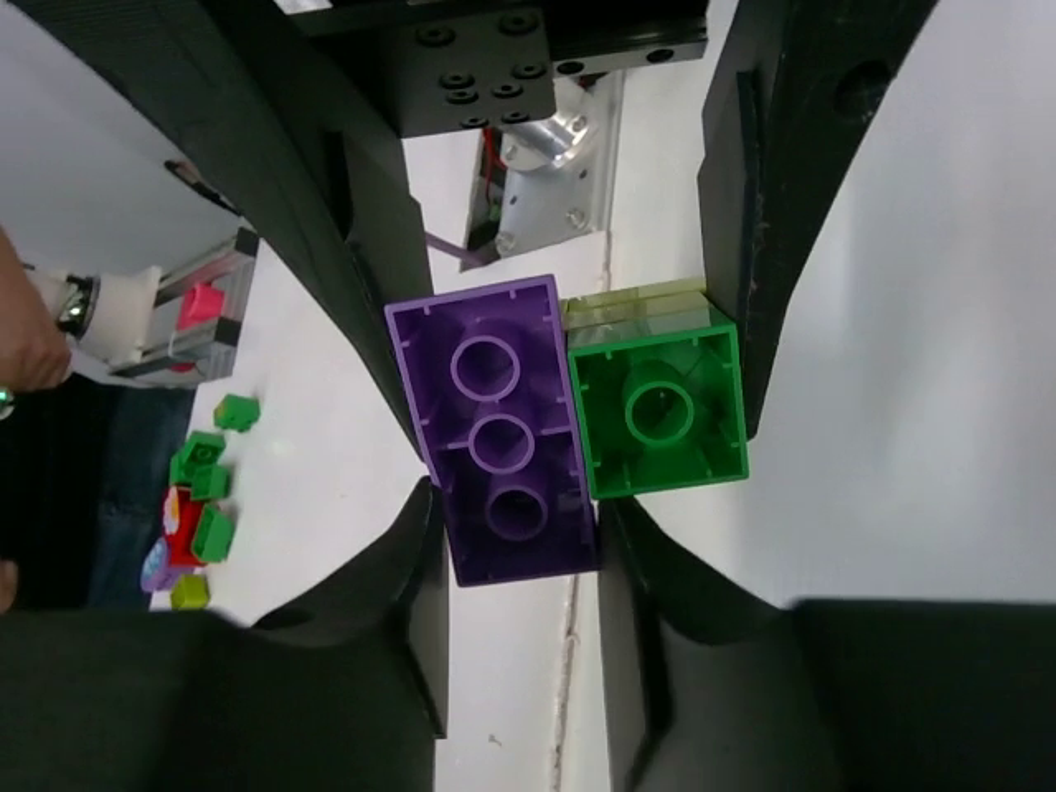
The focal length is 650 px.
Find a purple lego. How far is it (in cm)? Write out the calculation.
Location: (482, 358)
Edge pixels: (421, 447), (576, 421)
Apparent size = √((576 - 421)² + (447 - 421)²) = 157 px
True size ≈ 3.2 cm
Distance = focal length · true size / apparent size = 650 · 3.2 / 157 = 13.2 cm
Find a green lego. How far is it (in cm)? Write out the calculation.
Location: (236, 413)
Edge pixels: (215, 409), (257, 417)
Apparent size = √((257 - 215)² + (417 - 409)²) = 43 px
True size ≈ 4.0 cm
Distance = focal length · true size / apparent size = 650 · 4.0 / 43 = 60.5 cm
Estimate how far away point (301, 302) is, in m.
0.638
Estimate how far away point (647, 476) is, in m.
0.134
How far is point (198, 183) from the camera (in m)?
1.350
